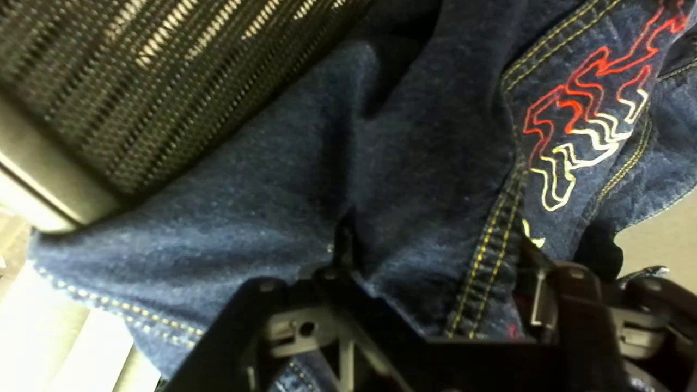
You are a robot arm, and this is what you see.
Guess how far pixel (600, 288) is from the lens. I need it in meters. Around 0.119 meters.
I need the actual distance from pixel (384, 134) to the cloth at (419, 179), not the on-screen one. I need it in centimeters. Close to 1.9 centimeters.
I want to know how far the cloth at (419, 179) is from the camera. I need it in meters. It's roughly 0.132 meters from the lens.
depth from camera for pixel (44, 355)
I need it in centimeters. Roughly 73.8 centimeters from the viewpoint.
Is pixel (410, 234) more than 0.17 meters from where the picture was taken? no
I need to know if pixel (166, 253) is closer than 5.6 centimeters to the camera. no
